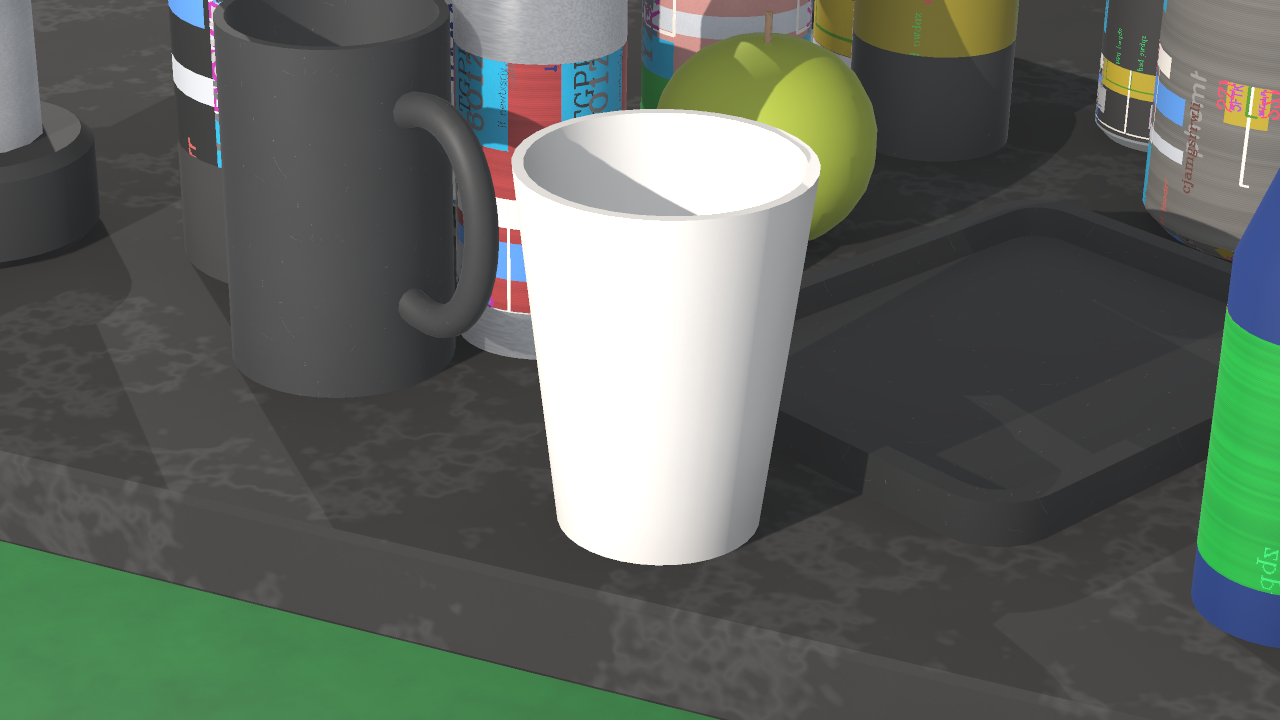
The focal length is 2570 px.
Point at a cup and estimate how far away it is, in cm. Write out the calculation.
Location: (662, 320)
Endpoints: (658, 109), (716, 556)
Span in pixels = √((716 - 658)² + (556 - 109)²) = 451 px
Real span ≈ 12.0 cm
Distance = focal length × real span / span in pixels = 2570 × 12.0 / 451 = 68.4 cm
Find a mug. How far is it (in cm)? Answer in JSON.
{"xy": [347, 194], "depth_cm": 72.9}
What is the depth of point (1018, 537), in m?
0.682
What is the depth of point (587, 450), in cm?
65.9
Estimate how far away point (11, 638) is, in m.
1.897
